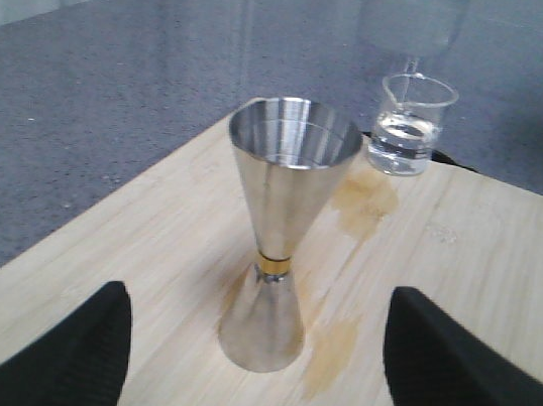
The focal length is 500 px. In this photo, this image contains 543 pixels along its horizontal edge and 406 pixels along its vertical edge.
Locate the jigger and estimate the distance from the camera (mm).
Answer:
(282,229), 182 mm

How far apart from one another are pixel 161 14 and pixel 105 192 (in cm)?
36.0

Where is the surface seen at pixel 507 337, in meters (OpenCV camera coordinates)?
(0.118, 0.067, 0.257)

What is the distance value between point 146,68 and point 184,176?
212mm

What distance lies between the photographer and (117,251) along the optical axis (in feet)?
0.895

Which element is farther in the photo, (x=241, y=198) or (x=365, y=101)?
(x=365, y=101)

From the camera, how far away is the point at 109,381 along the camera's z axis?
0.325ft

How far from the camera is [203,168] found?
0.341m

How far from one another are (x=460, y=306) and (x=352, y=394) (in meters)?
0.085

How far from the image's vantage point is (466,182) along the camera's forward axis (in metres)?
0.362

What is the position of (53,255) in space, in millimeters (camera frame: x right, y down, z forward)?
(-115, 28, 265)

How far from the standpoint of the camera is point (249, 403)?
0.213 meters

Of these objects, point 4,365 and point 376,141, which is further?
point 376,141

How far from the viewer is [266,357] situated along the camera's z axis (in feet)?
0.751

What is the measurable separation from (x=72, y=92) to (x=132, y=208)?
0.196 metres

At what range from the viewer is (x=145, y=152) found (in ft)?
1.245

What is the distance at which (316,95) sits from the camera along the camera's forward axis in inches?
19.20

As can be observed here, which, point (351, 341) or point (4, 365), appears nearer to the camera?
point (4, 365)
